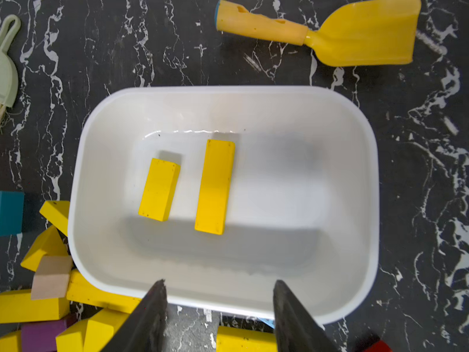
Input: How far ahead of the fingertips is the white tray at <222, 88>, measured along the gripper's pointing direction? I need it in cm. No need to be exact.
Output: 11
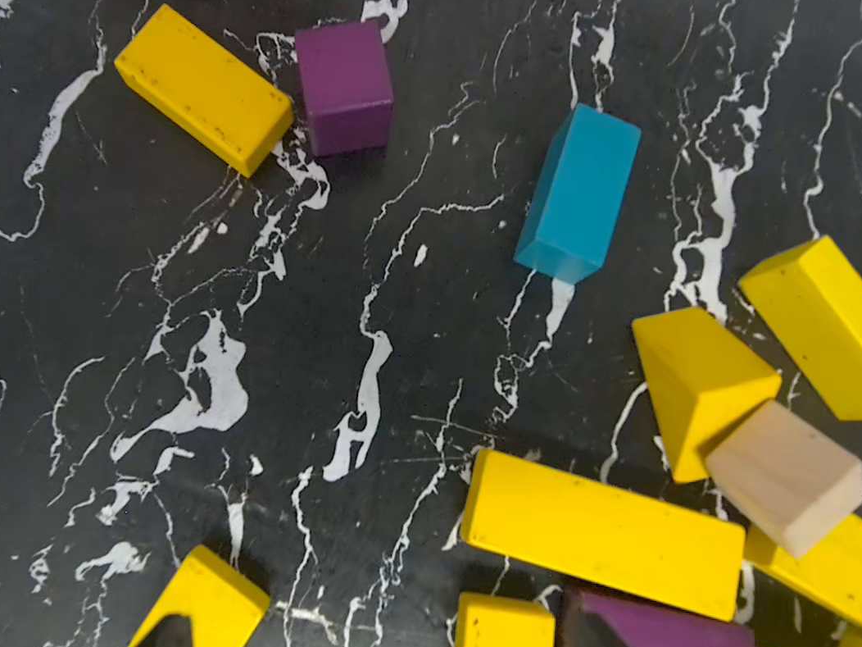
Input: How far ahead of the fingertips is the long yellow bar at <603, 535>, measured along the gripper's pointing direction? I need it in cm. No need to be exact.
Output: 7
